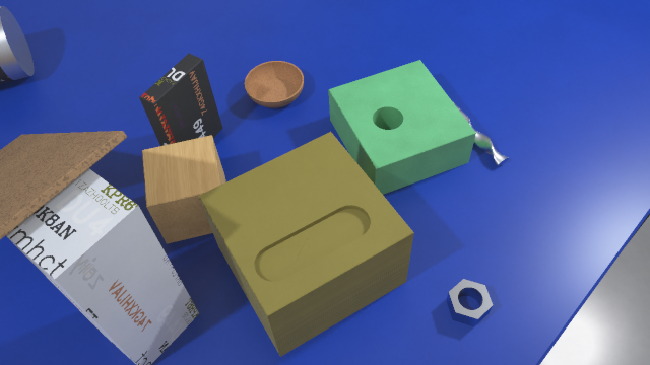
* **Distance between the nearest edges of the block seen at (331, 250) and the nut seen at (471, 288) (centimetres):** 3 cm
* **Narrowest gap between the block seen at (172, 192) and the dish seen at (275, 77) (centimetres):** 7 cm
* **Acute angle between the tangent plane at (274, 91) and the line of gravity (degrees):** 90°
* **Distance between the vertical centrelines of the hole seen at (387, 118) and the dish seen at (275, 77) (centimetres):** 12 cm
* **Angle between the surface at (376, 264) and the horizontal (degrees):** 90°
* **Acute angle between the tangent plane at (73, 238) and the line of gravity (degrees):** 90°
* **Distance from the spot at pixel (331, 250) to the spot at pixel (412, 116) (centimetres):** 15 cm
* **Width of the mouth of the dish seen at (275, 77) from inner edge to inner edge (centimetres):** 5 cm
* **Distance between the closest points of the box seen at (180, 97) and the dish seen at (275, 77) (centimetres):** 3 cm
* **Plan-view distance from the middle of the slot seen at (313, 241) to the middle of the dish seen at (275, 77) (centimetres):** 20 cm
